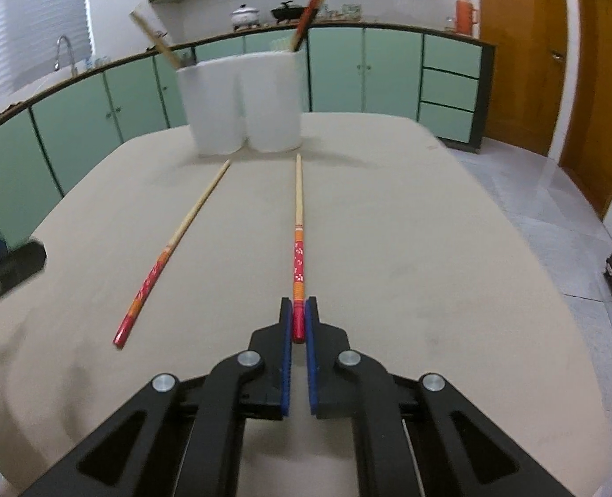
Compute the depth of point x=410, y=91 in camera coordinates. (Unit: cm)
Approximately 141.3 cm.
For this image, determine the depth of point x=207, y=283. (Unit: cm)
Around 17.0 cm.
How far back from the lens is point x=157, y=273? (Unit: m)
0.174 m from the camera.
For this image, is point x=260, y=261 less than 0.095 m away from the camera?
No
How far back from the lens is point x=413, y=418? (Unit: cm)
Estimated at 6.4 cm.
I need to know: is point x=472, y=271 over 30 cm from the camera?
No
